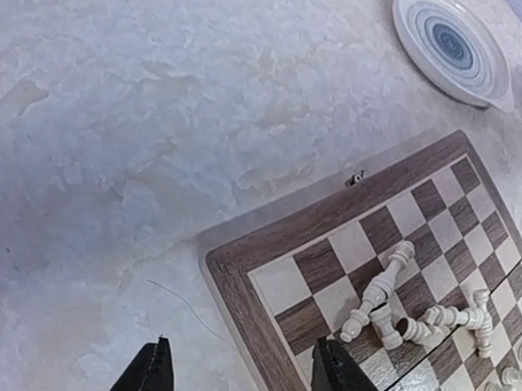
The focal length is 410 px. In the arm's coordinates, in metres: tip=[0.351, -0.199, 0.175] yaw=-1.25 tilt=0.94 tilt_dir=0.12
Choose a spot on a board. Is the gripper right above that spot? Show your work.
Board: pixel (289, 281)
Where the gripper would land: (170, 350)
Gap right in the picture ≈ 0.074 m
Gap up in the picture ≈ 0.045 m
Picture right, in the arm's axes = (cos(yaw), sin(yaw)) = (cos(-1.25), sin(-1.25)) = (0.315, -0.949)
Picture up, in the arm's axes = (-sin(yaw), cos(yaw)) = (0.949, 0.315)
Move = gap right × picture right + gap up × picture up = 0.074 × (0.315, -0.949) + 0.045 × (0.949, 0.315) = (0.066, -0.056) m
Target = tip + move = (0.351, -0.199) + (0.066, -0.056) = (0.417, -0.255) m
Length of the move = √(0.066² + (-0.056)²) = 0.087 m
Lined up (within 0.02 m)? 0.087 ≥ 0.02, so no
